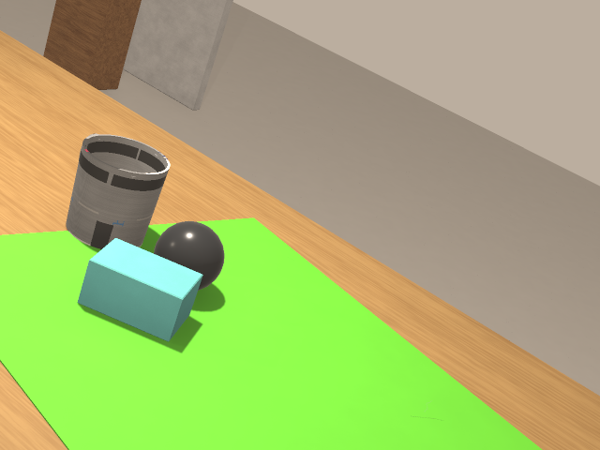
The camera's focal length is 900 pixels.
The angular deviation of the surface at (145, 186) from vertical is 3 deg.
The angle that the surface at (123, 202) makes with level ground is 87 deg.
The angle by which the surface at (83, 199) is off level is 87 deg.
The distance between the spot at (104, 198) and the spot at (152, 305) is 122 mm.
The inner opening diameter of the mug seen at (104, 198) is 70 mm.
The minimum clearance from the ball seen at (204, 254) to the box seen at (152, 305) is 9 mm.
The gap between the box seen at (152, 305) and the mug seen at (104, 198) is 46 mm.
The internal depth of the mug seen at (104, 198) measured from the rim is 71 mm.
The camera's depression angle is 22 deg.
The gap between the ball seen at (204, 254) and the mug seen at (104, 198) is 29 mm.
